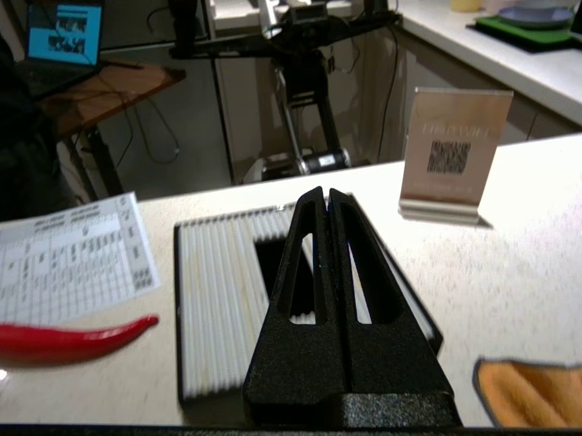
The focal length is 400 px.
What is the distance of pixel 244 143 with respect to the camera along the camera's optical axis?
196.9 cm

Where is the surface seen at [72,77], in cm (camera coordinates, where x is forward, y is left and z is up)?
(118.5, 65.8, 42.5)

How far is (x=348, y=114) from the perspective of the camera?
73.88 inches

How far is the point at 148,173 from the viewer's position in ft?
6.407

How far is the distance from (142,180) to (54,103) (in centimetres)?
92.8

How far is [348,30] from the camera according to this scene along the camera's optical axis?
4.275 ft

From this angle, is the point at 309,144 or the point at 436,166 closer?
the point at 436,166

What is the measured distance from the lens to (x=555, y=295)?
394mm

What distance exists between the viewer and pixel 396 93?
1.565 m

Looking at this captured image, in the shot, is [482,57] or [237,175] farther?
[237,175]

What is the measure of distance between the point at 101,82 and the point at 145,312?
1.014 m

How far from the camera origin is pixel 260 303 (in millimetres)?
217

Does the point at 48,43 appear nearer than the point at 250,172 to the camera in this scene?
Yes

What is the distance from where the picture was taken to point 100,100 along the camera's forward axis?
105.4 centimetres

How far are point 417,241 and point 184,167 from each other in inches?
66.44

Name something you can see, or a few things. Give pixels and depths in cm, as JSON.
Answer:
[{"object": "red chili", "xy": [56, 341], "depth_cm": 35.4}, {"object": "printed sheet", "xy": [19, 254], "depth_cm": 47.9}]

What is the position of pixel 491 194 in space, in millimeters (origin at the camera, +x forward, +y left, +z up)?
(531, -275, 33)

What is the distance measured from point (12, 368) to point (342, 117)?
1.721m
